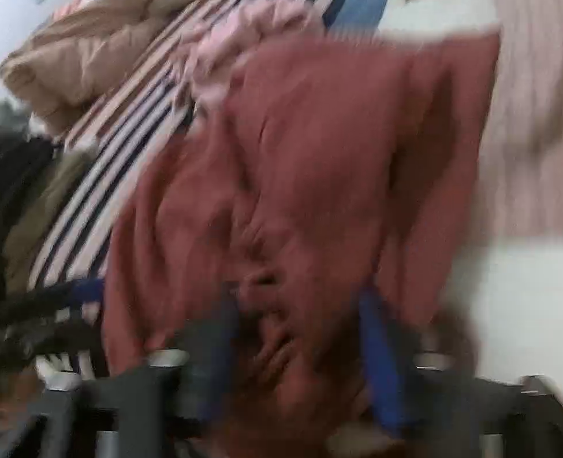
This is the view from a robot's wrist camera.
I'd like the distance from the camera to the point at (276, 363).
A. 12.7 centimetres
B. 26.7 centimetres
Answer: A
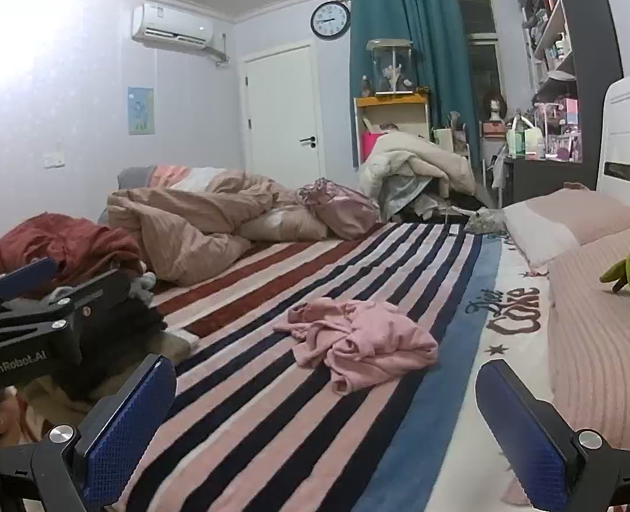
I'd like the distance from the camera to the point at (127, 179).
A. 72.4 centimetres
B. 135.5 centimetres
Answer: B
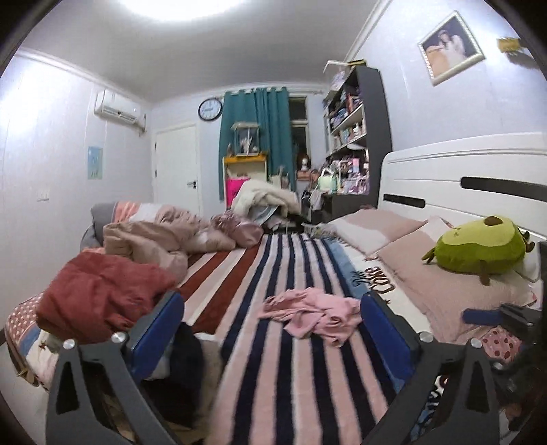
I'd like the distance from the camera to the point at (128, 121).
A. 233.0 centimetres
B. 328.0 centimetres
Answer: A
